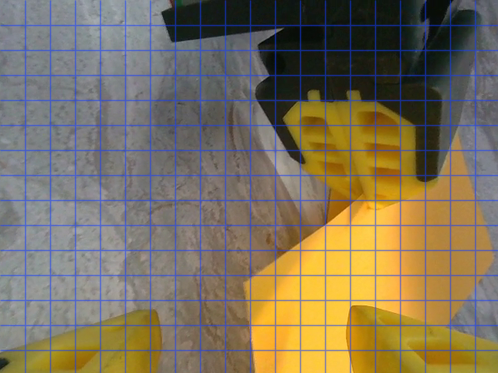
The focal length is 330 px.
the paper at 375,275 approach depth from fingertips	3.8 cm
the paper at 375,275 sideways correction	Right: 5.0 cm
